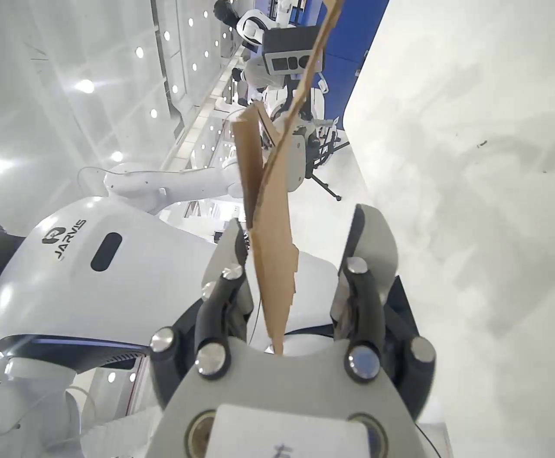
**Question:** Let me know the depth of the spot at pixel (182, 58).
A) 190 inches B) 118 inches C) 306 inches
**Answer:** A) 190 inches

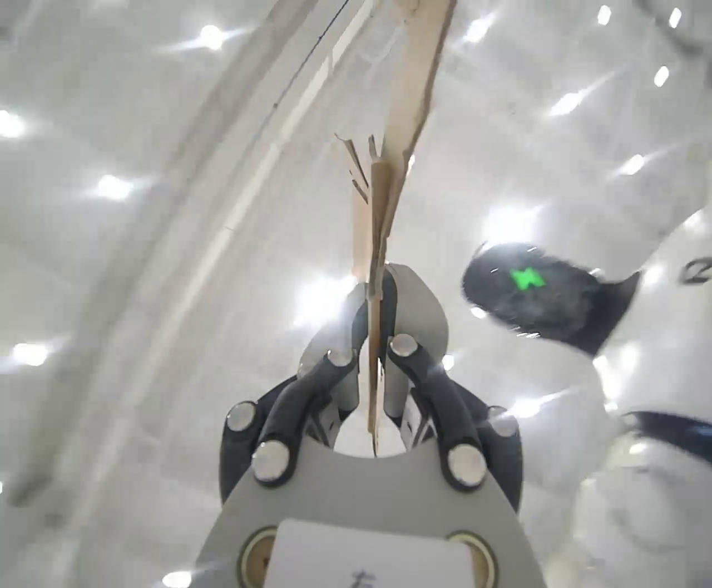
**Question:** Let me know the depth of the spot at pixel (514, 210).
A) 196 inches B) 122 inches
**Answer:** B) 122 inches

